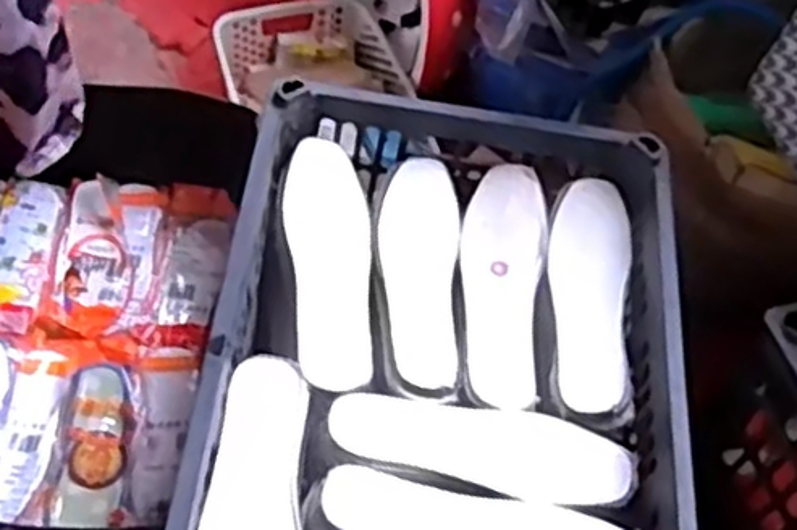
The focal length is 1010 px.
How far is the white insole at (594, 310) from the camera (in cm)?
83.4
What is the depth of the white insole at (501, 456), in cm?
74.9
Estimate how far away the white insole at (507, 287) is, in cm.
84.0
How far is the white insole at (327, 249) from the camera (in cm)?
82.4
